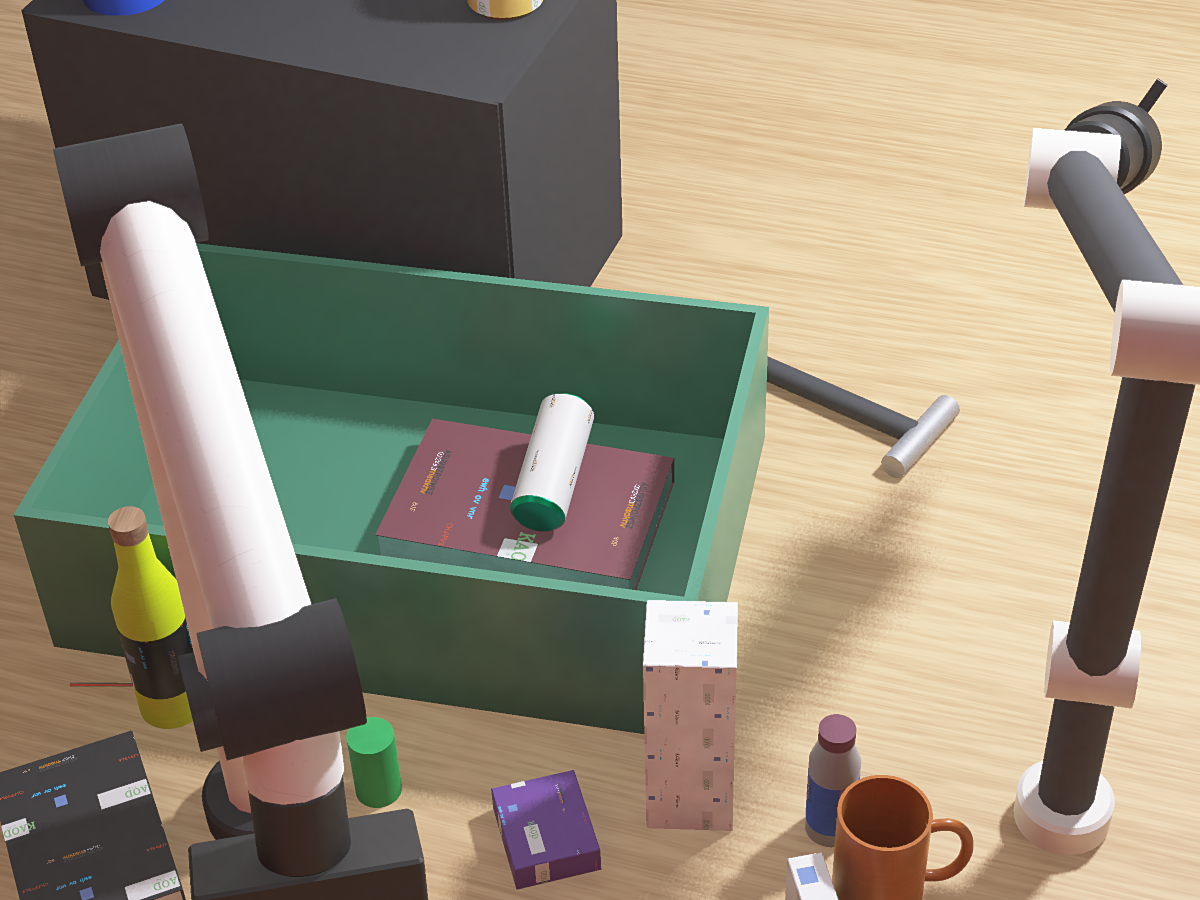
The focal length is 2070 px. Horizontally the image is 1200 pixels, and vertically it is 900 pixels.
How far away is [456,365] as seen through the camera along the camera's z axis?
210.2cm

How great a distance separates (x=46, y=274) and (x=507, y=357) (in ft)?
1.95

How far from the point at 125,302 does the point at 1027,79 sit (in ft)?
5.04

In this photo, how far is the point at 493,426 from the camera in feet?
6.94

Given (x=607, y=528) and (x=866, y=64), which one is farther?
(x=866, y=64)

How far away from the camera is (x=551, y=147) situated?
2064 millimetres

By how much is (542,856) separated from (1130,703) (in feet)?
1.59

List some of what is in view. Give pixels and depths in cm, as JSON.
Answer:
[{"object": "book", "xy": [481, 526], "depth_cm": 196.1}, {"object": "cylinder", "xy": [374, 763], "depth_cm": 172.5}]

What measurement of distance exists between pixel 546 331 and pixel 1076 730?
2.253 ft

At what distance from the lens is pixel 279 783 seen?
1247 millimetres

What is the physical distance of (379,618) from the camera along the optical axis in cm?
178.6

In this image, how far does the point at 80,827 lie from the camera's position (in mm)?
1721

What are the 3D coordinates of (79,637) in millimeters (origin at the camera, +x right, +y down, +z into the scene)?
(-476, 171, 1894)

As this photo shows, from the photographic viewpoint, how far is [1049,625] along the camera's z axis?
189.7 centimetres

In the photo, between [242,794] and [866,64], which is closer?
[242,794]

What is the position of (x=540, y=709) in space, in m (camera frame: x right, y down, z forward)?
(-0.052, 0.228, 1.823)

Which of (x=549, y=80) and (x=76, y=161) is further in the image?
(x=549, y=80)

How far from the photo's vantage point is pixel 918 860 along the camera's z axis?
160.5 centimetres
